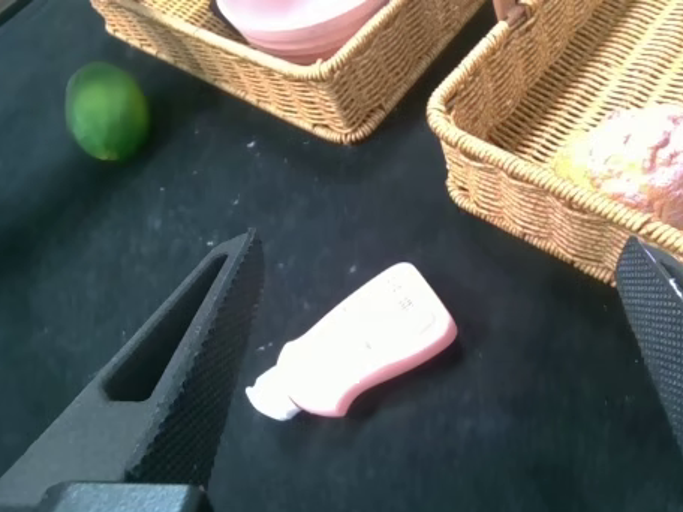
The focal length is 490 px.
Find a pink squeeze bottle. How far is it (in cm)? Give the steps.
Position in the image: (388, 328)
Opposite edges: (265, 414), (435, 295)
Size in the image = √((435 - 265)² + (414 - 295)²) = 208 px
Actual size ≈ 11.2 cm
Depth = focal length × actual size / size in the image = 490 × 11.2 / 208 = 26.4 cm
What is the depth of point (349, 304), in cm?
26.8
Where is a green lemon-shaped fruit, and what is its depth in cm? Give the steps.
Position in the image: (105, 104)
Opposite edges: (107, 65), (107, 159)
Size in the image = 159 - 65 = 94 px
Actual size ≈ 7.8 cm
Depth = focal length × actual size / size in the image = 490 × 7.8 / 94 = 40.7 cm
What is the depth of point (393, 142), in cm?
35.3
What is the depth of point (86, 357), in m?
0.330
